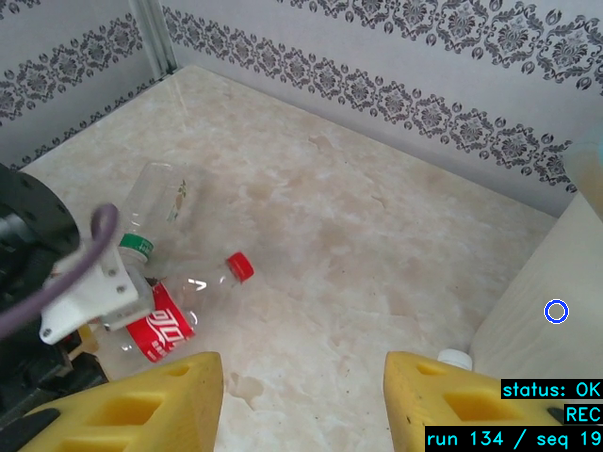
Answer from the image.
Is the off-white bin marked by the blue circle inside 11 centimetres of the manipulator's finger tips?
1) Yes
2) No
2) No
